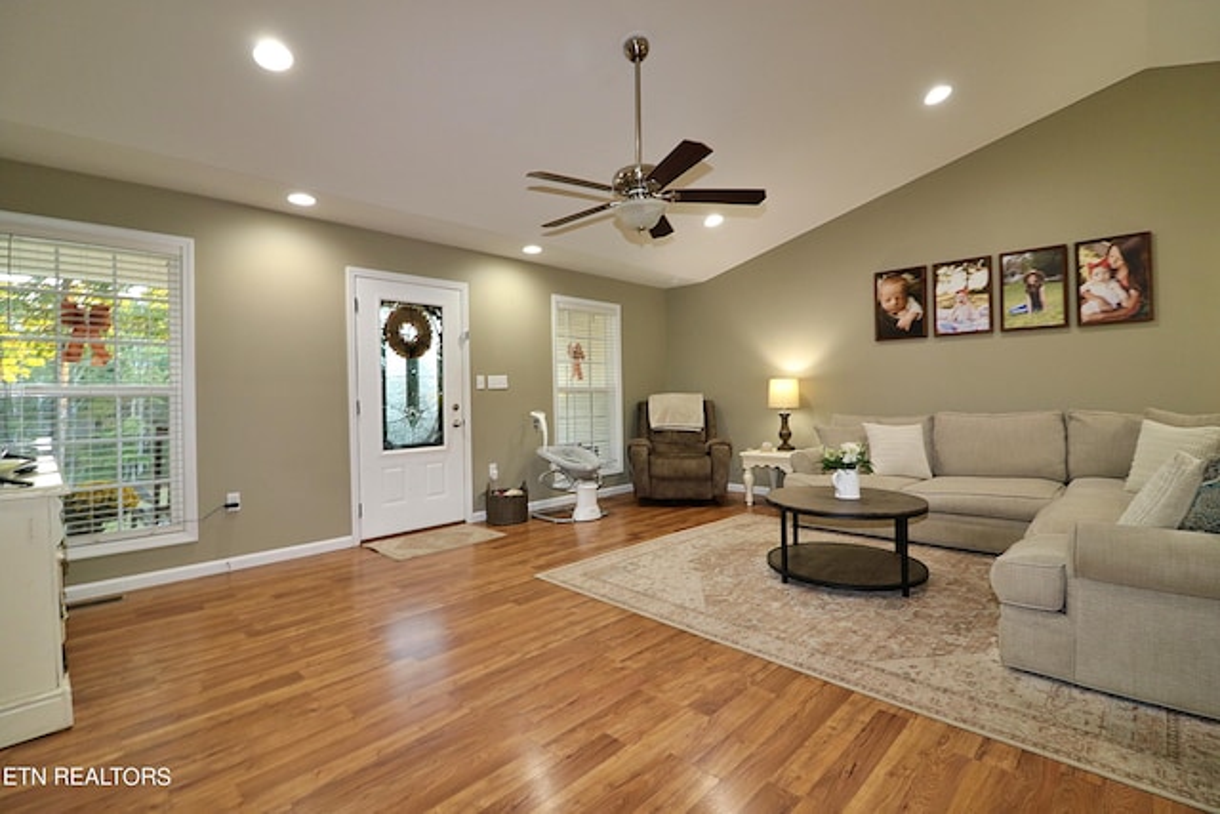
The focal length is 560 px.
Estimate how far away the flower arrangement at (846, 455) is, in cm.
329.3
